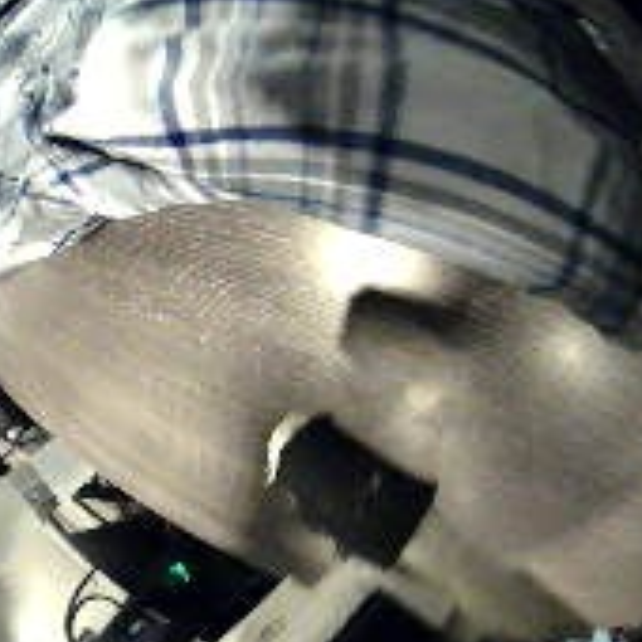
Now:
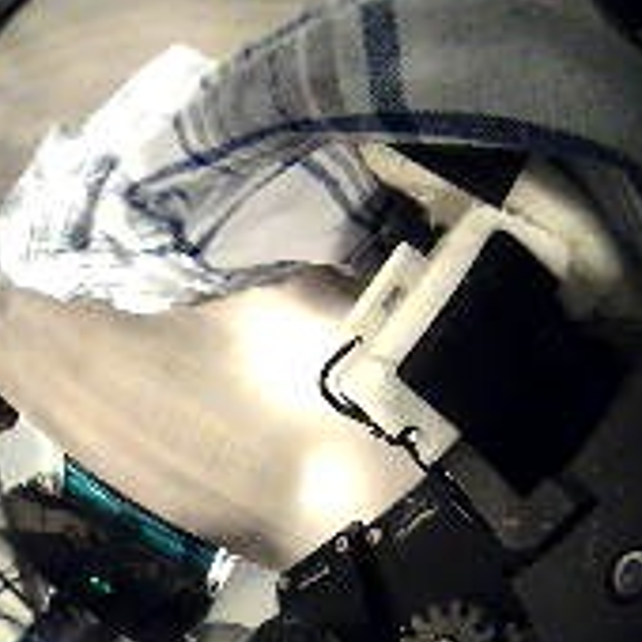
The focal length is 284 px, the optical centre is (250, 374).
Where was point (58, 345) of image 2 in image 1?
[42, 362]
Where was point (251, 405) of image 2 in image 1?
hidden
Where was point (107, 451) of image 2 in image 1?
[129, 474]
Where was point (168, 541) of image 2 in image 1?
hidden
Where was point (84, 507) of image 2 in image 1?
hidden
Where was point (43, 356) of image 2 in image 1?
[37, 375]
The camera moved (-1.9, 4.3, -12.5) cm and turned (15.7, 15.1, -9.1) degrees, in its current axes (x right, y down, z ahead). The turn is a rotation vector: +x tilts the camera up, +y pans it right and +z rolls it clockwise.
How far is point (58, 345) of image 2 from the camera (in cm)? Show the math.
Same point in image 1: (42, 362)
Lens distortion: too large to triangulate
Depth ≈ 29.3 cm
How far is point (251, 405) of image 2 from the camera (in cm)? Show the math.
Same point in image 1: hidden, so can't triangulate
Depth ≈ 24.2 cm
